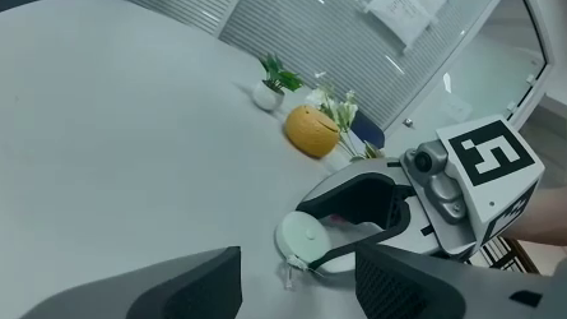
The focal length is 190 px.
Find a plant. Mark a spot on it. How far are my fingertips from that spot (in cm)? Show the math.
Where the fingertips would meet: at (311, 240), depth ≈ 11.0 cm
Plant: at (278, 78), depth ≈ 34.2 cm
Forward = object depth − fingertip depth = 34.2 − 11.0 = 23.2 cm
Right of the fingertips ≈ -4.4 cm
Down from the fingertips ≈ -19.0 cm
Total distance = √(forward² + right² + down²) = √(23.2² + (-4.4)² + (-19.0)²) = 30.3 cm
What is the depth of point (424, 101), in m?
1.728
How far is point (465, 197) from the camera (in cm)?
11.3
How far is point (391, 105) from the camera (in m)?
1.091
